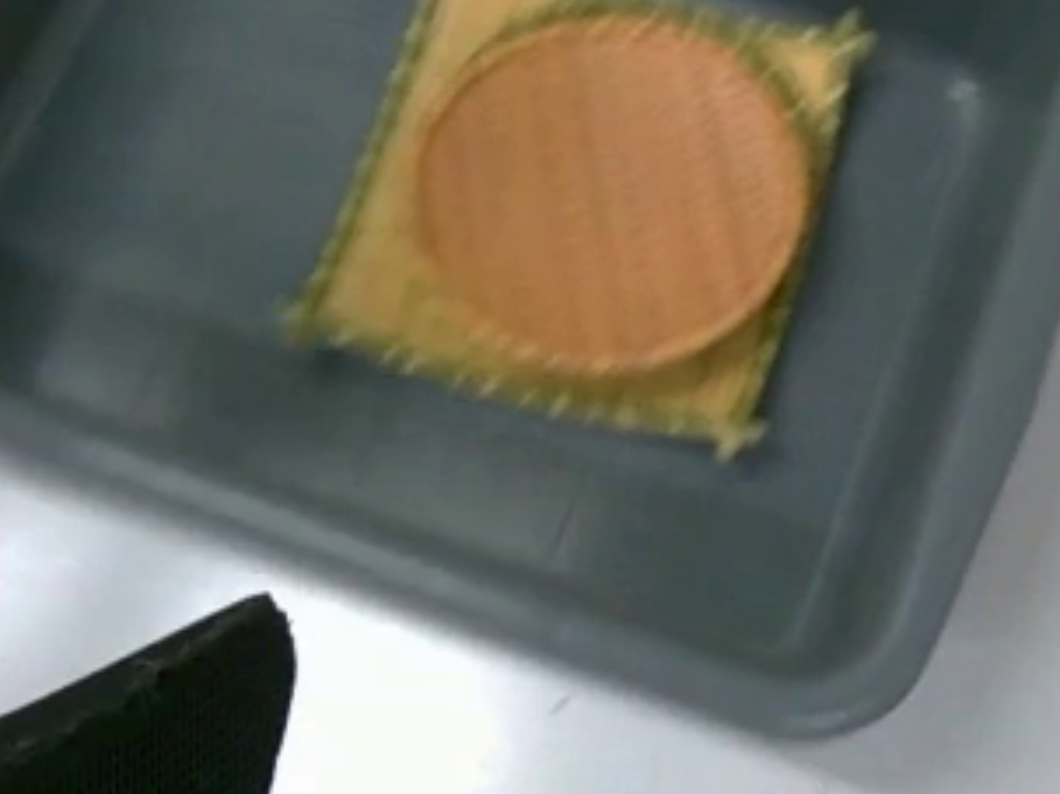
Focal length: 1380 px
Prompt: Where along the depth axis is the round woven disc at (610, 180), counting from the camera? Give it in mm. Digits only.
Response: 615

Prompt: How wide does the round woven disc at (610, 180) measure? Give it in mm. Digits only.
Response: 171

